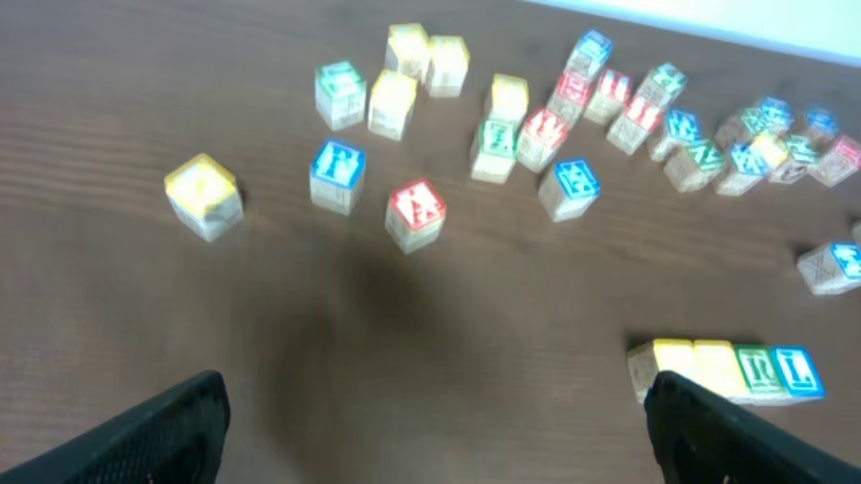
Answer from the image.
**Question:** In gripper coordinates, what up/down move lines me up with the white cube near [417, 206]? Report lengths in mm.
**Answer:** 35 mm down.

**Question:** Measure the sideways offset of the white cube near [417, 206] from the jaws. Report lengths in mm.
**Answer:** 10 mm to the left.

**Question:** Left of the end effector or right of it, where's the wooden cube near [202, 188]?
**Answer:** Left.

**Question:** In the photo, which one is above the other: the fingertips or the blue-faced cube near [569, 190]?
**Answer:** The blue-faced cube near [569, 190].

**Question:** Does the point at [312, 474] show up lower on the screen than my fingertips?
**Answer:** Yes.

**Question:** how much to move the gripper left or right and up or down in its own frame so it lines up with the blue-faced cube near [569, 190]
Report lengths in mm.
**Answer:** 102 mm to the right, 37 mm down.

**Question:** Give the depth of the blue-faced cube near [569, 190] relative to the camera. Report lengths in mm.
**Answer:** Roughly 328 mm.

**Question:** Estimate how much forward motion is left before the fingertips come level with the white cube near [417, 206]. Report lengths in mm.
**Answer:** Roughly 202 mm.

